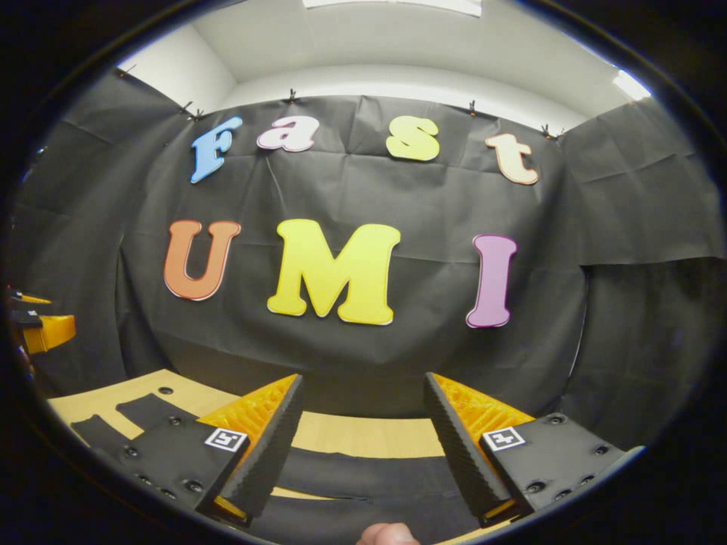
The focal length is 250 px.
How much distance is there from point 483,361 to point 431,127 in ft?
3.05

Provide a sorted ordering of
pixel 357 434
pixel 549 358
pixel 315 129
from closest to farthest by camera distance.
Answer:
pixel 357 434 → pixel 549 358 → pixel 315 129

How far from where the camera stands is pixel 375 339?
2.020 feet

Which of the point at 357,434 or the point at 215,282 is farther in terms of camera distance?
the point at 215,282

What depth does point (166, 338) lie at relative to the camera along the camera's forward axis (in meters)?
0.61

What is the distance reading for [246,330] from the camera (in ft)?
2.04

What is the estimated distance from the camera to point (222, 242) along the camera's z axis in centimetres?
64.6

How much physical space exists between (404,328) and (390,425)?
1.139ft

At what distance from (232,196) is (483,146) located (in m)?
0.91

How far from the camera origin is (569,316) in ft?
1.95

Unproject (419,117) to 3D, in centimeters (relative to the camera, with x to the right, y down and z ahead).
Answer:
(21.4, -68.2, 73.4)

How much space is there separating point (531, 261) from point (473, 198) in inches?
11.66

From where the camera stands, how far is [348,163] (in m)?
0.69

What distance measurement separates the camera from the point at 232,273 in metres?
0.64

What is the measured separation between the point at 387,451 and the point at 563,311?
739mm

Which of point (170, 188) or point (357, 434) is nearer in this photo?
point (357, 434)

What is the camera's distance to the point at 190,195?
2.130ft

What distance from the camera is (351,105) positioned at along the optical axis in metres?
0.73

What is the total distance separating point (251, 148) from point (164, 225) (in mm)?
442

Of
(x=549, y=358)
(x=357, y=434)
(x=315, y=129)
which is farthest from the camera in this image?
(x=315, y=129)

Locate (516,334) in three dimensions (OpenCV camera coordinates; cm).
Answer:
(47.8, 21.7, 61.8)

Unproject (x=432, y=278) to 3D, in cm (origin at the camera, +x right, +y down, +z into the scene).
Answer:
(18.6, 1.9, 63.6)
